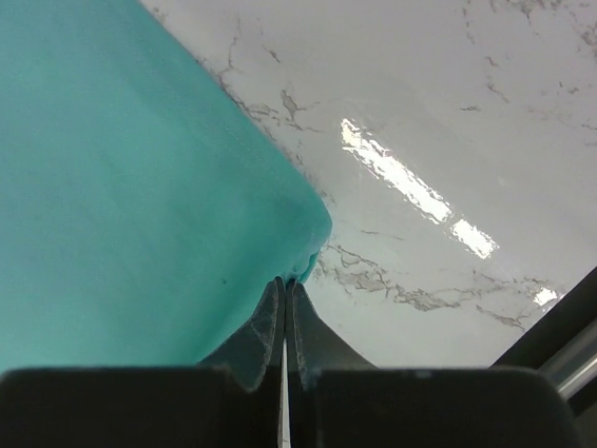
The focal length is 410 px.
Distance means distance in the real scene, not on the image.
The straight-line distance between pixel column 581, row 133 and pixel column 43, row 85 is 25.2 cm.
Looking at pixel column 258, row 366 and pixel column 254, row 268, what sits nearer the lens is pixel column 258, row 366.
As the crow flies, pixel column 7, row 21 to pixel column 23, row 117 is 4.2 cm.
